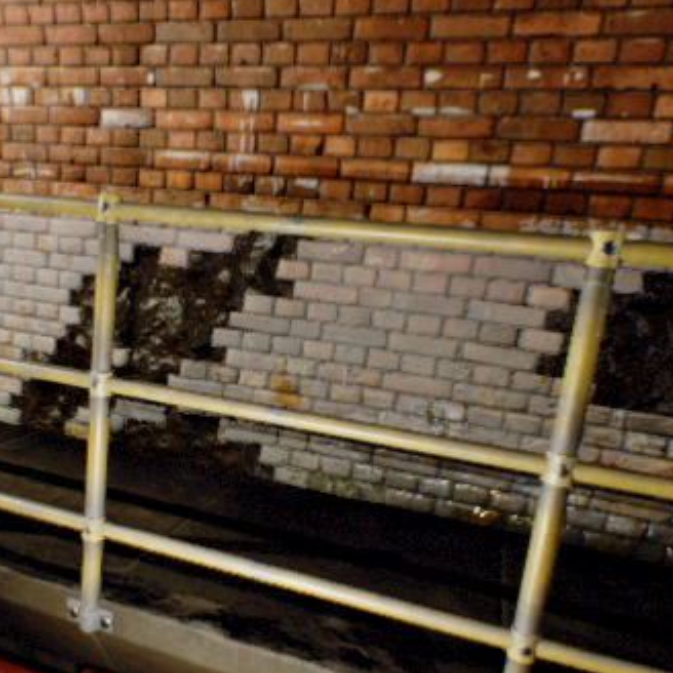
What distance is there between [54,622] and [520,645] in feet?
4.84

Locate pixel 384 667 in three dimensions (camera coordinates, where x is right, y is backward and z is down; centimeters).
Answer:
(13, -187, 96)

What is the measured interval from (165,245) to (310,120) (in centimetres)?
92

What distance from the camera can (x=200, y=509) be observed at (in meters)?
2.78

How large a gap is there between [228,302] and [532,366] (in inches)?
55.8

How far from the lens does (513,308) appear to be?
2.93m

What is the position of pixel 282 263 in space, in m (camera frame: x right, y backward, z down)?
(-0.27, -3.13, -0.33)

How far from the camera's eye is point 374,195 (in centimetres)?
302

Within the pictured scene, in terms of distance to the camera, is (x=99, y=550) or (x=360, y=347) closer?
(x=99, y=550)

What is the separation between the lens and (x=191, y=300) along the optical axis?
3.28 m

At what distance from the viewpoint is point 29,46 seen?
10.7 feet

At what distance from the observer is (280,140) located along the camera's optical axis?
3077 millimetres

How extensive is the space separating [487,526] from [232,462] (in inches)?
49.6

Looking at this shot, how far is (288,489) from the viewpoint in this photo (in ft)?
10.4

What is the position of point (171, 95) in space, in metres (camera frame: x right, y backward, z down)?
(-0.81, -3.15, -1.15)

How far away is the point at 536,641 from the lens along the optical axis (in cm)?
164

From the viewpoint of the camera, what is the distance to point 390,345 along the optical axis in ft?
10.1

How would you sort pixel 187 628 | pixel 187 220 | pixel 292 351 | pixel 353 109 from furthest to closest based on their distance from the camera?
pixel 292 351 > pixel 353 109 > pixel 187 628 > pixel 187 220

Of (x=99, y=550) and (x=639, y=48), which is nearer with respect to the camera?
(x=99, y=550)

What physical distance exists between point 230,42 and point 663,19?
1698 millimetres

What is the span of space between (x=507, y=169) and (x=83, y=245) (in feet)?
6.90

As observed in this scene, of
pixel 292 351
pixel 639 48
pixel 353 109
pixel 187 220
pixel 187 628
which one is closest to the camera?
pixel 187 220

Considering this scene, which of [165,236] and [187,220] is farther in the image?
[165,236]
